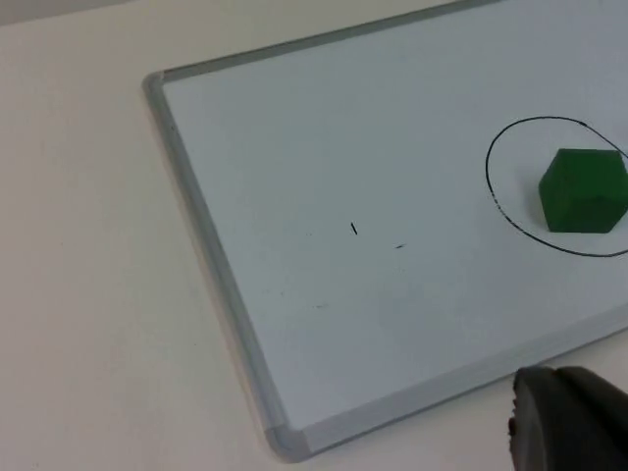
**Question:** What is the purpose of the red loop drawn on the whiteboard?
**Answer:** The loop drawn on the whiteboard is black rather than red, and it encircles a green block.

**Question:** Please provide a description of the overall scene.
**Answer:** A whiteboard with a grey frame lies on a pale surface. A green block rests on the board within a hand-drawn dark loop, and there are a few small stray marks elsewhere on the board. A dark object is partly visible in the lower right corner.

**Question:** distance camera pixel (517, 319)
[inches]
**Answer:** 17.7 in or so.

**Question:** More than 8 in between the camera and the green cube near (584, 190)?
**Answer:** Yes.

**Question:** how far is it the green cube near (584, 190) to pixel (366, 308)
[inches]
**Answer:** Roughly 7.4 in in a straight line.

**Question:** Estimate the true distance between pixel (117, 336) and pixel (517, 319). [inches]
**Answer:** ~11.5 in

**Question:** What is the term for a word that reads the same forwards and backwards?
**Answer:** Such a word is called a palindrome.

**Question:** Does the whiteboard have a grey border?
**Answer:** Yes, the whiteboard has a grey border.

